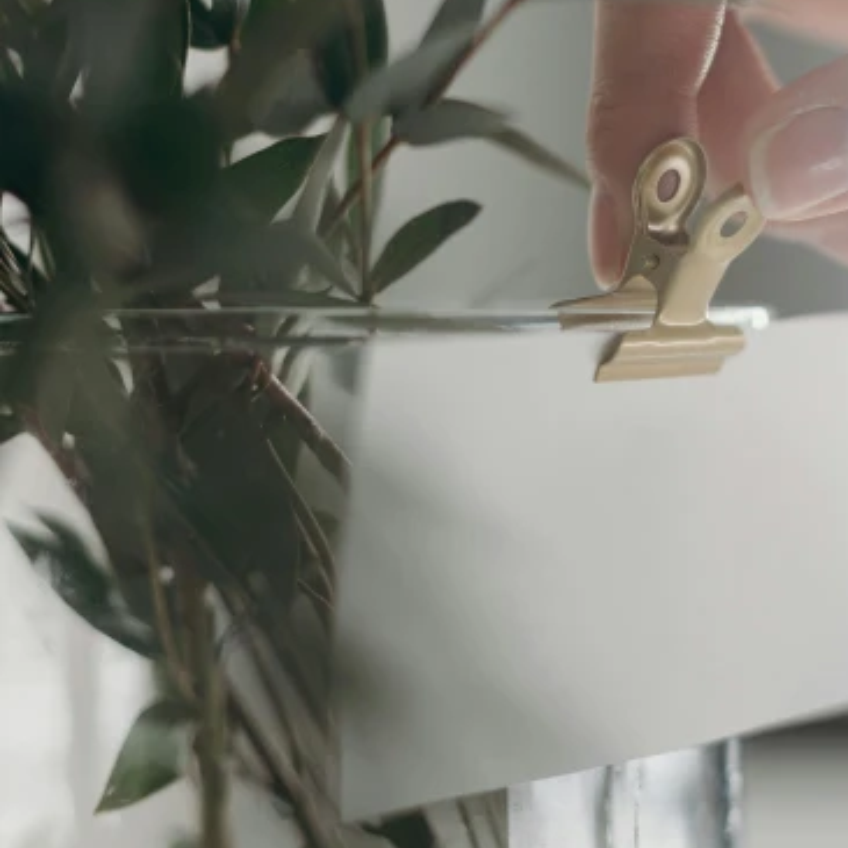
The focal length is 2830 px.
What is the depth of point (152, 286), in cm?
33.7
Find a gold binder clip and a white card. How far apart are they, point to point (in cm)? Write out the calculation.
Gold binder clip: at (670, 275), depth ~ 36.1 cm
White card: at (605, 554), depth ~ 36.2 cm
Difference across the image ~ 3.7 cm
Depth difference = 36.2 - 36.1 = 0.1 cm
Straight-line distance = sqrt(difference across the image**2 + depth difference**2) = sqrt(3.7**2 + 0.1**2) = 3.7 cm
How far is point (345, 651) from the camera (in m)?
0.344
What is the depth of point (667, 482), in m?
0.370
